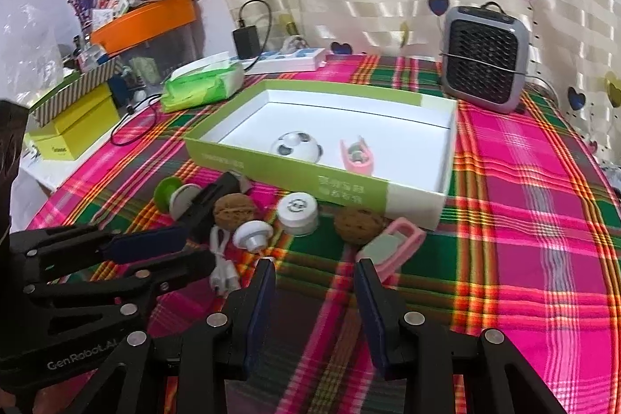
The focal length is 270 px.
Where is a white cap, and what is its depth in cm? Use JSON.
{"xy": [297, 210], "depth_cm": 18.3}
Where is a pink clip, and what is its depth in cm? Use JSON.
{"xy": [357, 158], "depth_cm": 22.6}
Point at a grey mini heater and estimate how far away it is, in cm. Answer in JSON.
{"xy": [485, 45], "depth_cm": 24.5}
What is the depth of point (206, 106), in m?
0.39
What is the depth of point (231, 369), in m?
0.06
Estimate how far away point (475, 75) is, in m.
0.28
